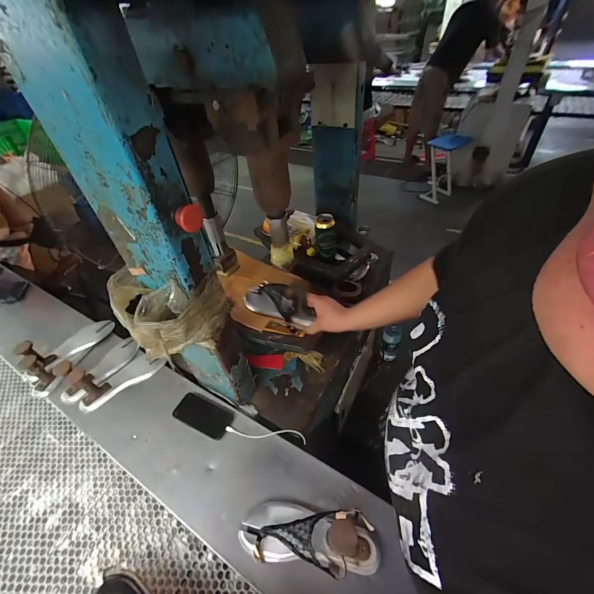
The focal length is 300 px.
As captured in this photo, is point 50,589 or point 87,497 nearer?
point 50,589

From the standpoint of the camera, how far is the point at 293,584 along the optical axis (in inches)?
21.28

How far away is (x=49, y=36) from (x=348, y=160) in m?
0.828

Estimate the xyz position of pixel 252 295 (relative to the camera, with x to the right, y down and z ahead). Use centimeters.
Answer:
(-12.4, -0.3, 83.2)

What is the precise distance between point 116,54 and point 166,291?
0.311m

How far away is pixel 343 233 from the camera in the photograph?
1.095 metres

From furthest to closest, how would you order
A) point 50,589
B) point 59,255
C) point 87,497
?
point 59,255 → point 87,497 → point 50,589

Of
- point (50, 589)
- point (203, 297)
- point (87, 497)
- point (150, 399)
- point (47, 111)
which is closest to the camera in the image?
point (47, 111)

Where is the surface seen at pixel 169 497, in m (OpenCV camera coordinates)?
(-0.274, 0.431, 0.641)

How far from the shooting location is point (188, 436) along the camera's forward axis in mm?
742

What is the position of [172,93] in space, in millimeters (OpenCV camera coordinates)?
(-209, -342, 500)

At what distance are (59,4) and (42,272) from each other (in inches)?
68.21

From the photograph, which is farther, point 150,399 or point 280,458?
point 150,399

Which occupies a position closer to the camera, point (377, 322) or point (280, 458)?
point (377, 322)

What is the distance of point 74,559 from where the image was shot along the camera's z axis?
23.86 inches

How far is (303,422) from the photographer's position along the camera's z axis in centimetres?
77.4

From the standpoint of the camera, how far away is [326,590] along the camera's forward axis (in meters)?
0.539

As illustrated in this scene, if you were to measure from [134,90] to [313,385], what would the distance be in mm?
737

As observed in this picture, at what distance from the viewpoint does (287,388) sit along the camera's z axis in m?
0.839

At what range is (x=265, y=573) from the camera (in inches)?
21.48

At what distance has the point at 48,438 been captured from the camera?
0.784m

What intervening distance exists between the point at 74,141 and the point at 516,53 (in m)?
2.735

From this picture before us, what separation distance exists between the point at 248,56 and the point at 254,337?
57.1 centimetres
